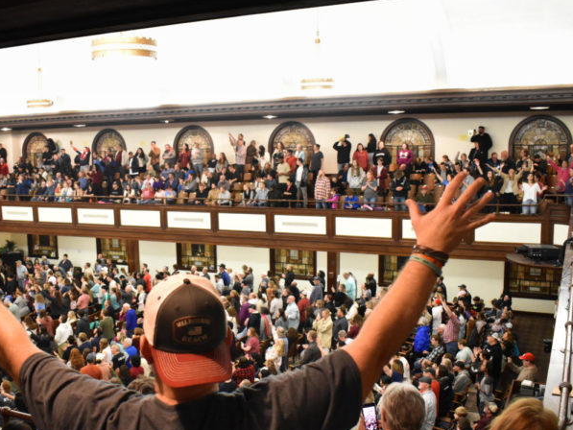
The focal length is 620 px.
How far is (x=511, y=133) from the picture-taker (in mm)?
16498

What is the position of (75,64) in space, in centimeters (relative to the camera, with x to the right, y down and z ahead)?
(-665, -474, 1908)

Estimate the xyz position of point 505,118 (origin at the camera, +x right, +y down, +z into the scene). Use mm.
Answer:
(5575, -2457, 16508)

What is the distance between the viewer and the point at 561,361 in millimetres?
4334

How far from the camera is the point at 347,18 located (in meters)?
15.0

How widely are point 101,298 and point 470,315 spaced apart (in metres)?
8.58

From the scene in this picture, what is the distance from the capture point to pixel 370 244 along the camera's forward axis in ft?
51.6

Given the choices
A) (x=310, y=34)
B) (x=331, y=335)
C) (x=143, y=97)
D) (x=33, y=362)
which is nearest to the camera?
(x=33, y=362)

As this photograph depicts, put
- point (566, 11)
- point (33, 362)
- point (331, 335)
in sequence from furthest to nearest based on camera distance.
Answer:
1. point (566, 11)
2. point (331, 335)
3. point (33, 362)

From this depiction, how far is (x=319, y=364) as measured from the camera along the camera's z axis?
4.22 ft

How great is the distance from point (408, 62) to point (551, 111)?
3.82 meters

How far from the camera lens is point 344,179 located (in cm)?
1681

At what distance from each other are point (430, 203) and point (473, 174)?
1228 millimetres

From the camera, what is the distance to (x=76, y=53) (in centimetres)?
1844

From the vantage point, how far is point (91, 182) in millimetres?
19541

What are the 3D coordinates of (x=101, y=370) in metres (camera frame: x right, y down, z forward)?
(-2.17, 1.82, 6.99)

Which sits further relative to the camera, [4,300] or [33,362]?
[4,300]

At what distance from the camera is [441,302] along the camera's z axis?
11.5 meters

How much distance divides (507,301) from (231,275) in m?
7.64

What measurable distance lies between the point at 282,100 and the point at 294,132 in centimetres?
247

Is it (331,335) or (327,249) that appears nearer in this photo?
(331,335)

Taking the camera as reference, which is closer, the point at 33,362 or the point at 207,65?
the point at 33,362

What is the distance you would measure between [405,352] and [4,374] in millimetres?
6720
